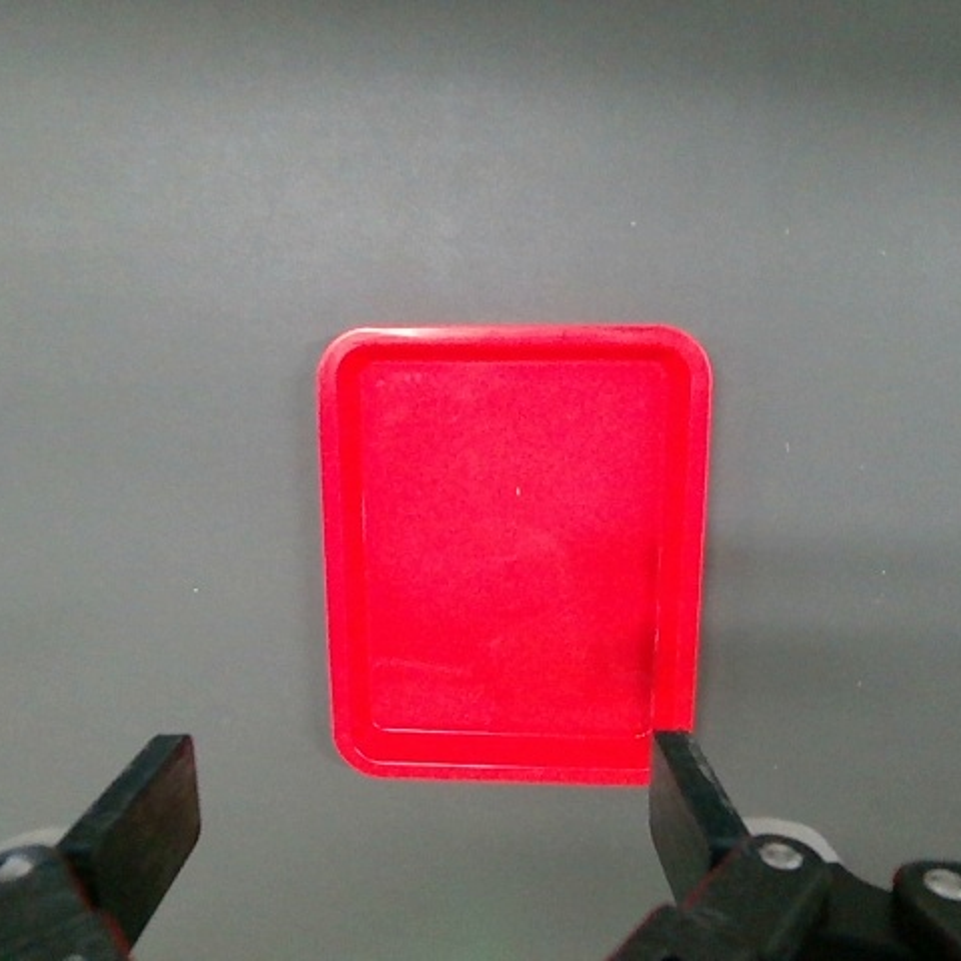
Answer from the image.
- Need to align with the red tray at (515, 471): what's my horizontal and vertical correction? (Unit: inches)
= right 1.5, up 1.6
- gripper pushed 10 in where it points... still short of the red tray at (515, 471)? (Y/N)
= Y.
